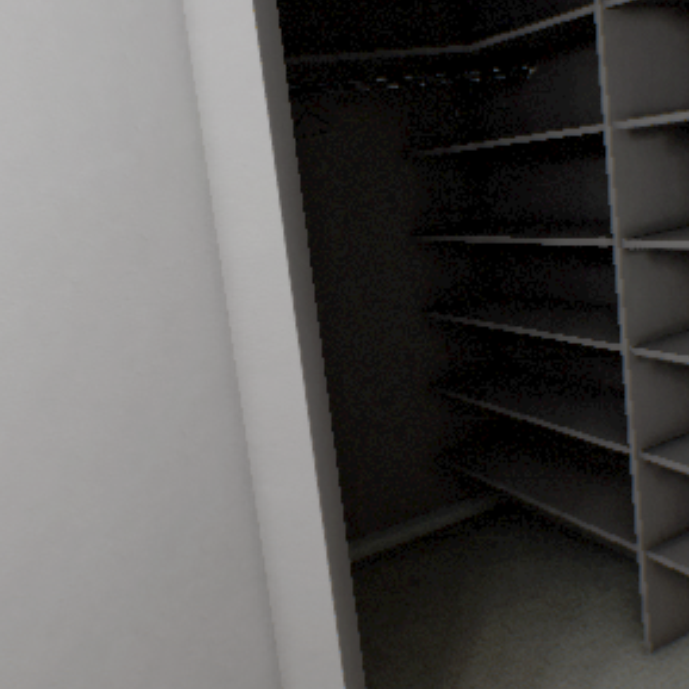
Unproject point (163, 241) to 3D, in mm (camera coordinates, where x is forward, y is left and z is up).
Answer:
(1223, 302, 173)

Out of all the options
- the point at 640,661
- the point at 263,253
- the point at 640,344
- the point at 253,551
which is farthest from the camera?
the point at 640,661

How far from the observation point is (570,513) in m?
2.56

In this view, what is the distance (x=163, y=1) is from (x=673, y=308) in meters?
1.68

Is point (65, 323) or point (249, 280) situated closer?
point (65, 323)

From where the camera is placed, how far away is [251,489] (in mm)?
1370

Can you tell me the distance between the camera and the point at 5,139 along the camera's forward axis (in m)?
1.08

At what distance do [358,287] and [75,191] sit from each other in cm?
179

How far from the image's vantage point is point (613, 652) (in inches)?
94.0

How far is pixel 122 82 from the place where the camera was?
1152 millimetres

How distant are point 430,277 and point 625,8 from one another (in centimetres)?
127

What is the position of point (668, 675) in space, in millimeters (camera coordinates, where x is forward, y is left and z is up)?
(2272, -873, -891)

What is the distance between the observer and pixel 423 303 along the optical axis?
3030mm

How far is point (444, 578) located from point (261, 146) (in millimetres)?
2062

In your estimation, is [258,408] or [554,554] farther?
[554,554]

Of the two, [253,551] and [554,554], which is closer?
[253,551]

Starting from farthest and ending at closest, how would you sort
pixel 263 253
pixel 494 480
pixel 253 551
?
pixel 494 480
pixel 253 551
pixel 263 253

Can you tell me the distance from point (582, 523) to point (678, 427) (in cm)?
43

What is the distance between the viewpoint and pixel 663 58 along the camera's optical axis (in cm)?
209

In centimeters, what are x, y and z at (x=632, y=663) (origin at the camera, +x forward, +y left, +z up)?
(233, -80, -89)

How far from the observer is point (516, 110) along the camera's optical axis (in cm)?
281

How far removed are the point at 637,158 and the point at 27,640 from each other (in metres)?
1.84

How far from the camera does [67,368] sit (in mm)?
1177
